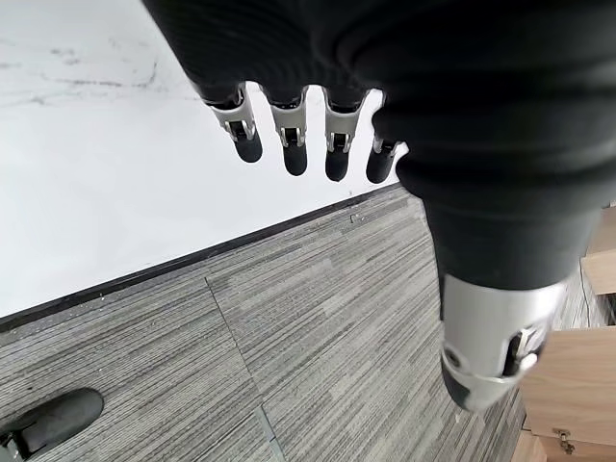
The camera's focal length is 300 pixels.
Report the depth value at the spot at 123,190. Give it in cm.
43.9 centimeters
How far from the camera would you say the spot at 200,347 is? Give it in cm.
58.7 centimeters
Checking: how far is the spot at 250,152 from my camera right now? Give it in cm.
17.4 centimeters
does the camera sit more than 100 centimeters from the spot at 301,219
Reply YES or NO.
NO
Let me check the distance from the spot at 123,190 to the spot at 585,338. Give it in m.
1.447 meters
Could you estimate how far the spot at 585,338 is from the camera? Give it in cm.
106.7 centimeters
